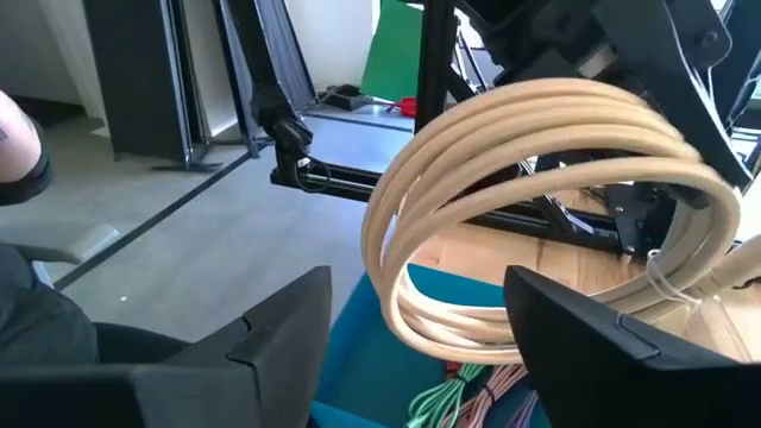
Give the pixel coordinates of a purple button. No purple button visible.
